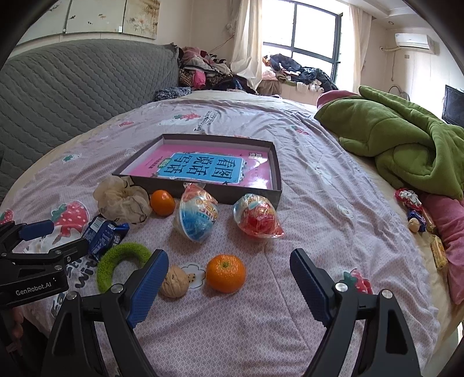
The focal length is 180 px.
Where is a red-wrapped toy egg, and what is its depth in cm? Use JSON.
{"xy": [257, 216], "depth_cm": 19.4}
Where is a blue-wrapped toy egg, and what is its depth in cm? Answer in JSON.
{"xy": [197, 217], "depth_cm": 18.7}
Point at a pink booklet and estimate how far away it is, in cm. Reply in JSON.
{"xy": [203, 168], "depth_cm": 35.1}
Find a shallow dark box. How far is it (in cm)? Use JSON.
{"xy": [233, 192], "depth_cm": 25.9}
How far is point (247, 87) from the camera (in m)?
1.988
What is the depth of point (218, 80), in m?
1.646
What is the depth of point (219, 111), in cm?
73.0
